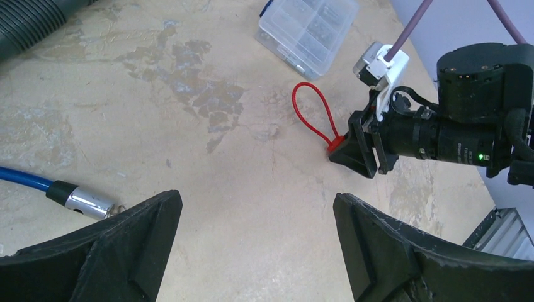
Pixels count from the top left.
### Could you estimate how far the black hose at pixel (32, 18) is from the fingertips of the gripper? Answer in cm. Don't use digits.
thirty-two centimetres

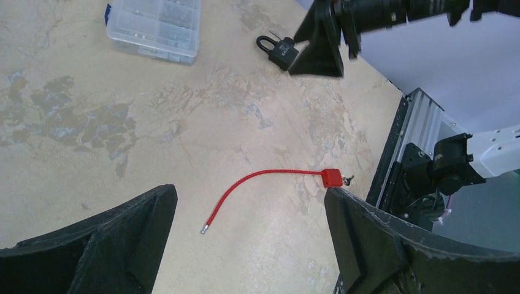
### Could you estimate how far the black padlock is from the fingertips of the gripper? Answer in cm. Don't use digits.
forty-five centimetres

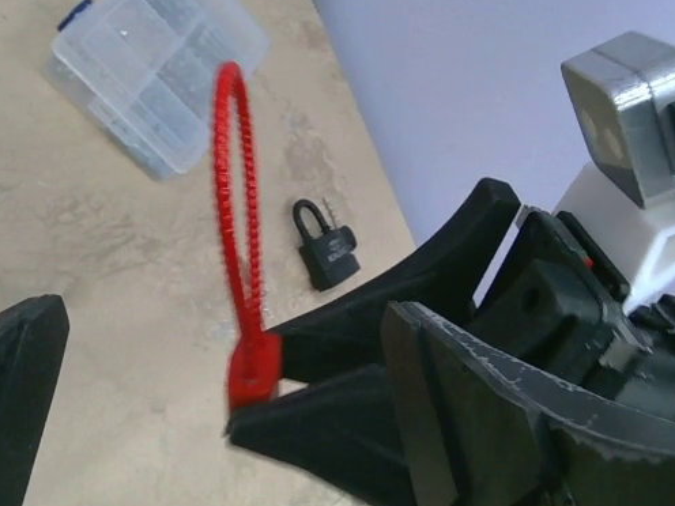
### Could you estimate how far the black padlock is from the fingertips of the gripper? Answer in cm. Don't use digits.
forty-two centimetres

